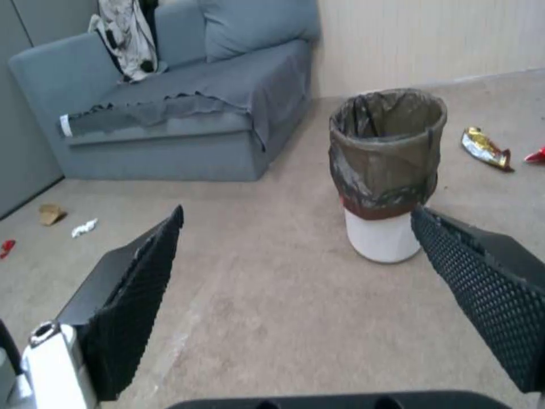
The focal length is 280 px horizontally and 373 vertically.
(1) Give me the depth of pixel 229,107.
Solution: 1.04 metres
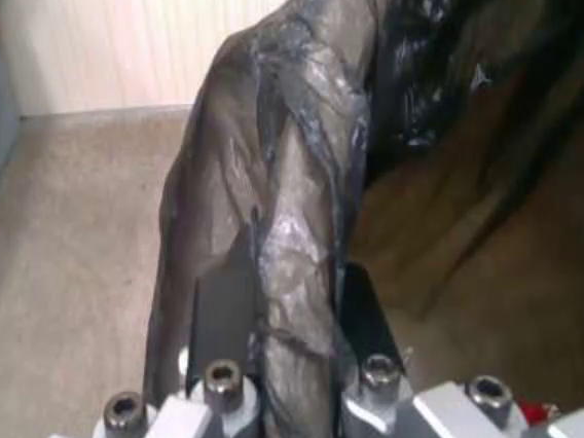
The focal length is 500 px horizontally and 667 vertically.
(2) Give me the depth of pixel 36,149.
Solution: 0.83 metres
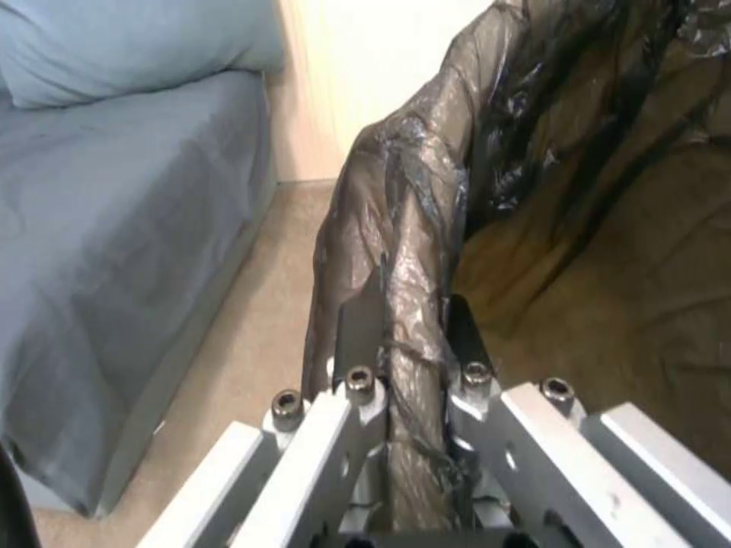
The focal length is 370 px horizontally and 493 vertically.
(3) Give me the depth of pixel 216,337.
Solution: 0.79 metres
